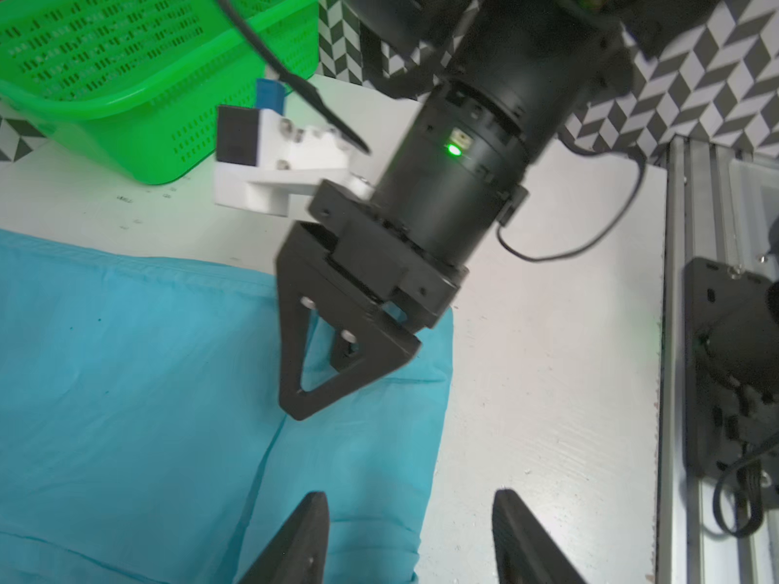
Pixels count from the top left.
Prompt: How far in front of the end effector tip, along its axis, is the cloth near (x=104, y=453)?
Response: 0.086 metres.

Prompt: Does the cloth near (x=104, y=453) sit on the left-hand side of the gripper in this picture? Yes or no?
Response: Yes.

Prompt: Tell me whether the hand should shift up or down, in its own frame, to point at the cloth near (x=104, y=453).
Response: Down.

